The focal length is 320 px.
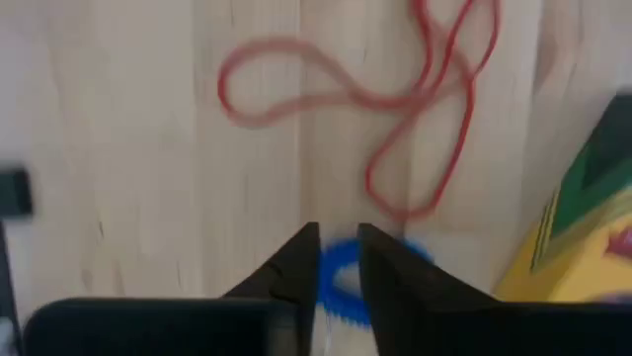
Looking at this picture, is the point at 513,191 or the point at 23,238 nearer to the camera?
the point at 513,191

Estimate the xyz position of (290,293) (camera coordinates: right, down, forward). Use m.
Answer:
(-0.004, 0.022, 0.061)

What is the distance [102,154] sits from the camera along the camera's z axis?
0.148m

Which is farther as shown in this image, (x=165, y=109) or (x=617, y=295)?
(x=165, y=109)

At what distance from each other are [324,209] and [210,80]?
7.4cm

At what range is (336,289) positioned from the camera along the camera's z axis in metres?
0.140

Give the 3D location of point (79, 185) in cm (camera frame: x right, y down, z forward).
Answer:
(-11.2, 0.3, 15.2)

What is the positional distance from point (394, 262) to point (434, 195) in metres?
0.069

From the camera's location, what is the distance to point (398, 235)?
0.454ft

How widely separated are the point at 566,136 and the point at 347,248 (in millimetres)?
98

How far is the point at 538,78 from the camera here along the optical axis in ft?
0.404

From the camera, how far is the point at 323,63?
0.131m

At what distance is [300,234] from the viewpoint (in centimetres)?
9.4

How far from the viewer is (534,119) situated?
0.411ft

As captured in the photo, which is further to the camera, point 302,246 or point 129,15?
point 129,15

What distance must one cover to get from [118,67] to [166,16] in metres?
0.031

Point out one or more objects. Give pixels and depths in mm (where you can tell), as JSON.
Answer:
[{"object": "red band", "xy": [408, 104]}, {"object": "blue band", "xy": [345, 285]}, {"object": "crayon box", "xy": [579, 227], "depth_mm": 109}]

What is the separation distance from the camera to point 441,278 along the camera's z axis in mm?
67
